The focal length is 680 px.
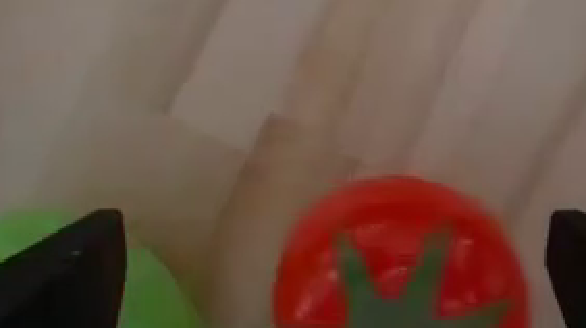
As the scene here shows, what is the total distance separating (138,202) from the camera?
17.6 centimetres

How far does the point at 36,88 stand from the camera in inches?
6.84

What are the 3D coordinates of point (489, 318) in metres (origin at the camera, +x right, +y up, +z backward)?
(0.037, -0.029, -0.128)

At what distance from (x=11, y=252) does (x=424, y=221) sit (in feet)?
0.28

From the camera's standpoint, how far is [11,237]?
0.15 meters

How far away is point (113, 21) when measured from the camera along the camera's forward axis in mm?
171

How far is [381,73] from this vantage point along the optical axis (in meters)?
0.17

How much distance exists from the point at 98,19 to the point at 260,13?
4.2cm

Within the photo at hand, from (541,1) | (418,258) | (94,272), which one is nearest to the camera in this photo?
(94,272)

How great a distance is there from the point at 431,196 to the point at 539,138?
4.8 centimetres

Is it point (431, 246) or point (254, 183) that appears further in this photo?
point (254, 183)

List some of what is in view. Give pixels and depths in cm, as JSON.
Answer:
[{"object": "red tomato", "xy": [402, 302], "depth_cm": 12.8}]

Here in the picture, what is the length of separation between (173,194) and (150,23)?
44 mm

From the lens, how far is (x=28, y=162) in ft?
0.58

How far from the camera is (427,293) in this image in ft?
0.42

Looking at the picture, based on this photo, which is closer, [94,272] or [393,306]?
[94,272]

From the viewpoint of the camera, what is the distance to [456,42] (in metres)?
0.17

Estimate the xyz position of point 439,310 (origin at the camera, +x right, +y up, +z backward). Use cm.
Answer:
(2.7, -2.7, -12.7)
